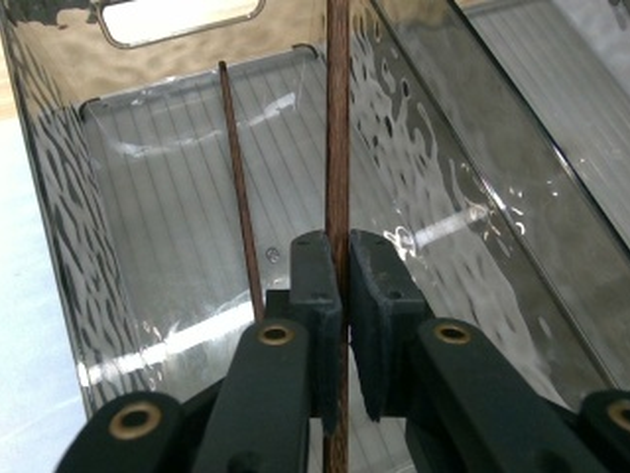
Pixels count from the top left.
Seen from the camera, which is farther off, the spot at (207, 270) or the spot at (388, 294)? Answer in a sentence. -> It would be the spot at (207, 270).
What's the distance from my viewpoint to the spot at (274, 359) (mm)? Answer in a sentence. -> Its depth is about 64 mm.
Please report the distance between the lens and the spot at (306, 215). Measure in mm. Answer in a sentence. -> It's roughly 231 mm from the lens.
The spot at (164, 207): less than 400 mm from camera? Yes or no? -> yes
